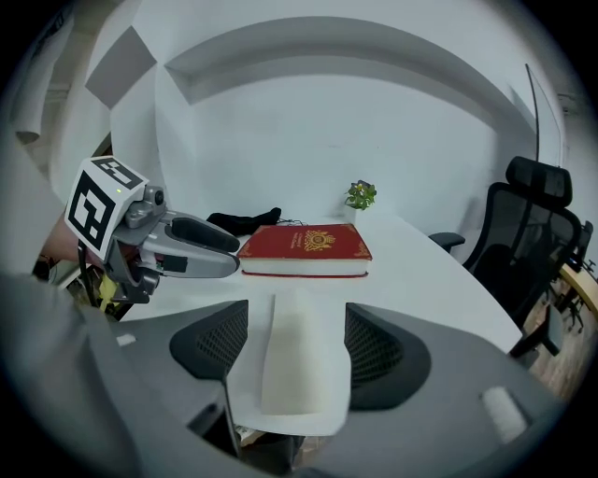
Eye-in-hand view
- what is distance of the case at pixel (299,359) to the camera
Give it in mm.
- Roughly 125 mm from the viewpoint.
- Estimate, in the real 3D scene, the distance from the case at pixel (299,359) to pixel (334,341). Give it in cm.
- Roughly 6.4 cm.
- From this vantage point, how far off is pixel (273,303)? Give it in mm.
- Looks like 228 mm.
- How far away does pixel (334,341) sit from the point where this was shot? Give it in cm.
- About 16.5 cm from the camera.
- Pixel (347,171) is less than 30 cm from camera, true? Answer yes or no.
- no
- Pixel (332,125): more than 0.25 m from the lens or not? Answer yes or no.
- yes
